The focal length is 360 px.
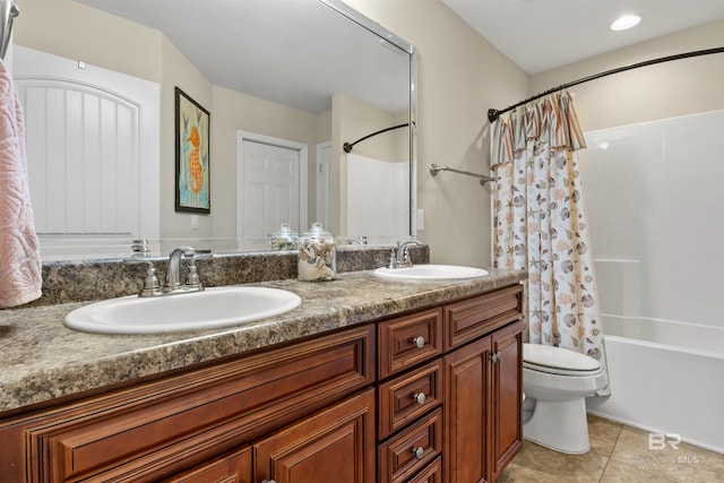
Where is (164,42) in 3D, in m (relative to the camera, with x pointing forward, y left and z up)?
(1.04, 0.58, 0.58)

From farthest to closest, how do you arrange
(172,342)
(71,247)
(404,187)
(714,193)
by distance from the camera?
(714,193), (404,187), (71,247), (172,342)

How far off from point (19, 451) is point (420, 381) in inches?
32.6

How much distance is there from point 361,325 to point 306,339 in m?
0.16

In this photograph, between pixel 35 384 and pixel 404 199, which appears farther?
pixel 404 199

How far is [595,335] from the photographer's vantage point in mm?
2047

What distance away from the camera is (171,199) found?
1.05 metres

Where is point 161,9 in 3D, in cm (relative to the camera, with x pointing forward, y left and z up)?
(102, 58, 67)

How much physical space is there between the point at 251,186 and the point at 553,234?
179cm

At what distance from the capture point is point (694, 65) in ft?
7.38

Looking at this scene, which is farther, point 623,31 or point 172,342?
point 623,31

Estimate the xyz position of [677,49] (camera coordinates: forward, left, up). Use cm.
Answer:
(230, -203, 124)

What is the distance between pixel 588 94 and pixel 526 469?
8.35 ft

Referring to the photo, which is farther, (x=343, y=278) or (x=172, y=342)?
(x=343, y=278)

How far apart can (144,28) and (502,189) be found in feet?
6.83

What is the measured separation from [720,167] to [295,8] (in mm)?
2626

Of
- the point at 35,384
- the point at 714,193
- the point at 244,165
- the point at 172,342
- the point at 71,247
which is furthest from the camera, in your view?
the point at 714,193

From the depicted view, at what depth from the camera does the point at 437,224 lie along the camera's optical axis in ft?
6.63

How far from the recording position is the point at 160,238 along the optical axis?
3.38 feet

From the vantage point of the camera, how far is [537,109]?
7.13 ft

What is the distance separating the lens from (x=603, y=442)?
186 cm

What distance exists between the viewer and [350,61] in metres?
1.59

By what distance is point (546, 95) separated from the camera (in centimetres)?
220
